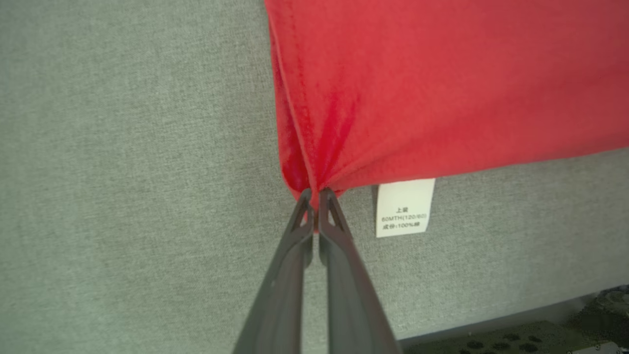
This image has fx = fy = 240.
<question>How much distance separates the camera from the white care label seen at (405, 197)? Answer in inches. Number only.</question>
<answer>4.7</answer>
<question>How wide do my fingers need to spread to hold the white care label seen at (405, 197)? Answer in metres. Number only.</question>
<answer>0.027</answer>
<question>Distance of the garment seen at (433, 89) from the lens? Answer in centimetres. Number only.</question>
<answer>11.7</answer>
